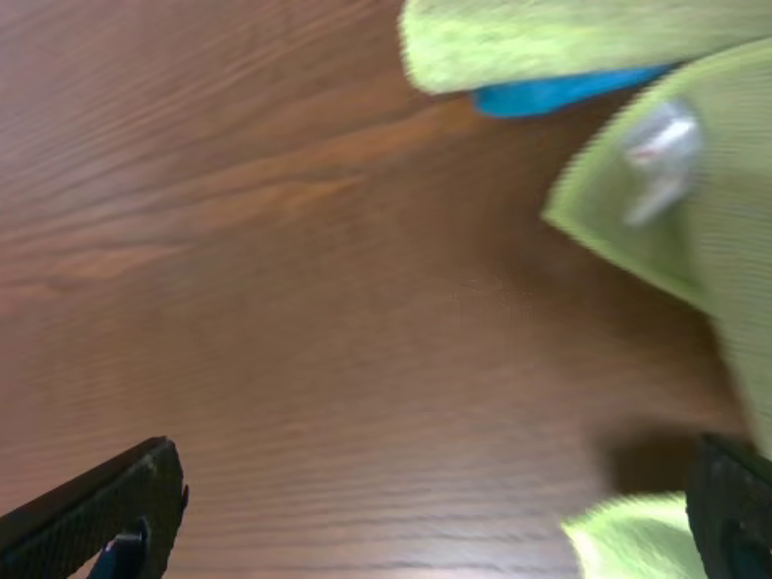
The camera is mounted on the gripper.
Input: Is the gripper to the left or right of the small white tag near [665, 139] in the image?
Output: Left
Input: If the gripper has to avoid the small white tag near [665, 139], which way should it move vertically in the image, up or down?
Output: Down
